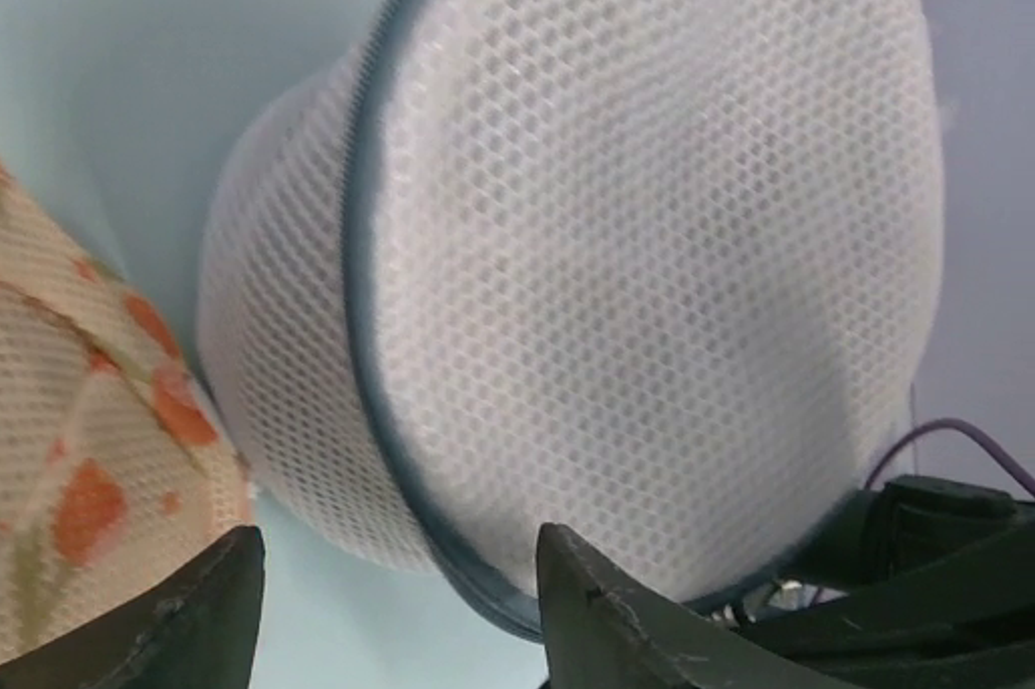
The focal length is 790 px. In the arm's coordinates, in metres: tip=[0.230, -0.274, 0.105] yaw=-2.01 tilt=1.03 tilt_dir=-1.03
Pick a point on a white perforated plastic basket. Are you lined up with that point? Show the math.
White perforated plastic basket: pixel (581, 260)
Going straight down, the gripper lands at: (397, 541)
Offset right in the picture ≈ 0.029 m
Offset up in the picture ≈ 0.053 m
Picture right, in the arm's axes = (cos(yaw), sin(yaw)) = (cos(-2.01), sin(-2.01)) = (-0.425, -0.905)
Picture up, in the arm's axes = (-sin(yaw), cos(yaw)) = (0.905, -0.425)
Move = offset right * picture right + offset up * picture up = 0.029 * (-0.425, -0.905) + 0.053 * (0.905, -0.425) = (0.036, -0.049) m
Target = tip + move = (0.230, -0.274) + (0.036, -0.049) = (0.266, -0.323) m
Distance to move = sqrt(0.036^2 + (-0.049)^2) = 0.061 m
Lined up (within 0.02 m)? 0.061 >= 0.02, so no
